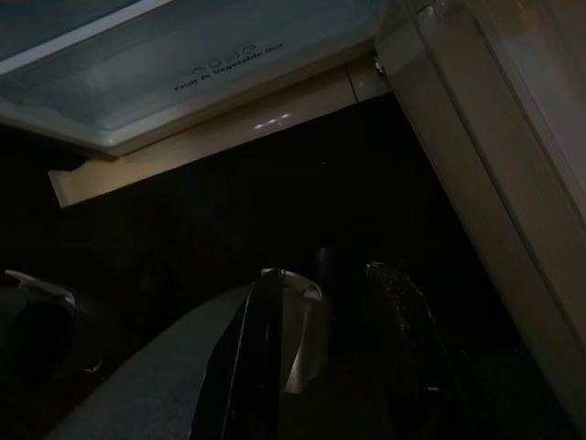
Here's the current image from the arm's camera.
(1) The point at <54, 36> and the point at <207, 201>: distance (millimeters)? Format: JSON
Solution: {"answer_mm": 366}
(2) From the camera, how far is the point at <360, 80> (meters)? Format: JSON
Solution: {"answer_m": 0.664}
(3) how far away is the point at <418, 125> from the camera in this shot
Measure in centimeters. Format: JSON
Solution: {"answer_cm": 54.6}
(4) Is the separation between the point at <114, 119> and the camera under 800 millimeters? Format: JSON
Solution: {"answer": true}
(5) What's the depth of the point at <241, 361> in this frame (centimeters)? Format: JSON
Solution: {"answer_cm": 7.2}
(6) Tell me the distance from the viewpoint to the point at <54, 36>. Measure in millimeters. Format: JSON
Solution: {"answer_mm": 349}
